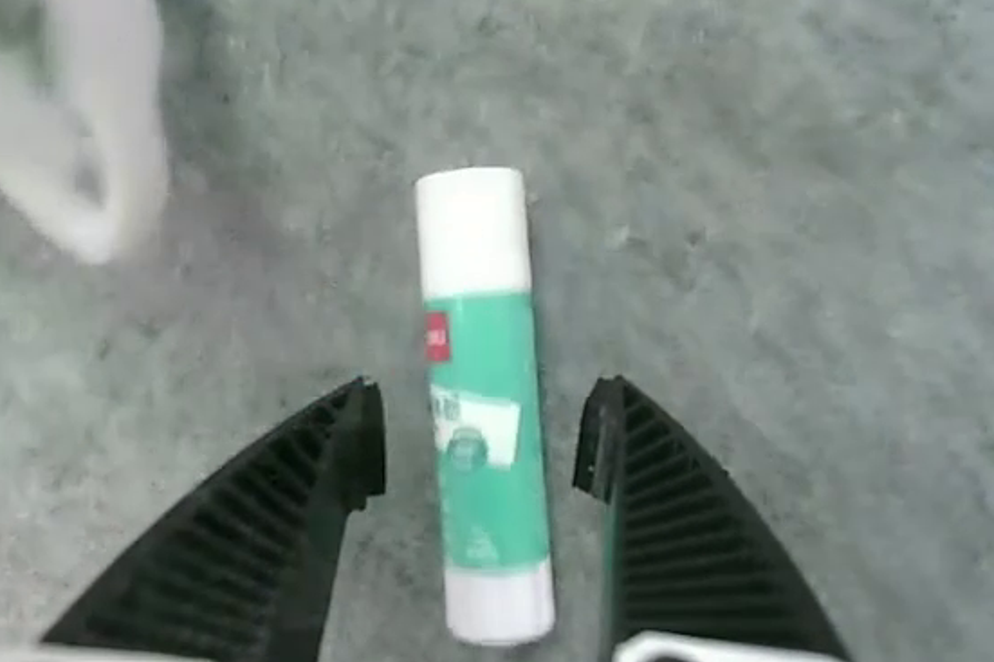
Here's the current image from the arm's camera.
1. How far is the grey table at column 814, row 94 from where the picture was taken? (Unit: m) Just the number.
0.148
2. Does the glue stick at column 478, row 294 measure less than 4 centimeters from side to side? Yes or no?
Yes.
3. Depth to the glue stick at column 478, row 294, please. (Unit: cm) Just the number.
14.5
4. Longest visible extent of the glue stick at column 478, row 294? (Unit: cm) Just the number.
8.5
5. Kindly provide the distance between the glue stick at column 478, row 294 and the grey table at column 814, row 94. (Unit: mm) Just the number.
70
